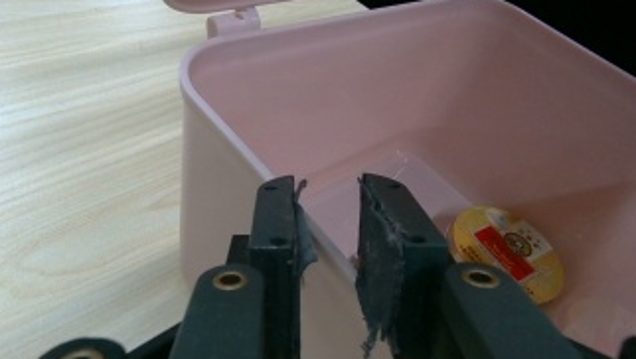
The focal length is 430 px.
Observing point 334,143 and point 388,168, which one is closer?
point 334,143

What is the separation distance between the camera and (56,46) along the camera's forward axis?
12.72 inches

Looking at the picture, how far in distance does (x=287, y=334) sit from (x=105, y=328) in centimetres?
15.7

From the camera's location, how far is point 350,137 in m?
0.29

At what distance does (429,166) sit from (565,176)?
0.09 meters

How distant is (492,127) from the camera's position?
0.29 metres

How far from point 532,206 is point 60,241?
286mm

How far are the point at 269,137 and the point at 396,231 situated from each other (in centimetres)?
15.9

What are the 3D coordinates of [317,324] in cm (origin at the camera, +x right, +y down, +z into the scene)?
(0.0, 4.1, 12.1)

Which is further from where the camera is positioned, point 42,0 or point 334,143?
point 42,0

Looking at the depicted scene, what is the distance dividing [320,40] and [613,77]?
0.521ft

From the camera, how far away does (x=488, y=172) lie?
30.3 centimetres

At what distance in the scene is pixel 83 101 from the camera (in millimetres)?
292

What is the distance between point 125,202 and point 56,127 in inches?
3.05

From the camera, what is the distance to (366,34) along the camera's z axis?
22.8 centimetres

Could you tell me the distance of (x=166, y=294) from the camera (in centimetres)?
21.6

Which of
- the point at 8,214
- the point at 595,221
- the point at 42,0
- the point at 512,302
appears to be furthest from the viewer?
the point at 42,0

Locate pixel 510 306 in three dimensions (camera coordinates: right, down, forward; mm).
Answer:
(28, 19, 64)

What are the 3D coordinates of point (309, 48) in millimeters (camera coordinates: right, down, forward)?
(-5, -63, 208)

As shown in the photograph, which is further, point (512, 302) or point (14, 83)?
point (14, 83)

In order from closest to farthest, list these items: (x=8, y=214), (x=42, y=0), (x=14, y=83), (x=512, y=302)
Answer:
(x=512, y=302), (x=8, y=214), (x=14, y=83), (x=42, y=0)

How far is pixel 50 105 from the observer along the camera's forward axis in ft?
0.92

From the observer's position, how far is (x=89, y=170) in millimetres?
254
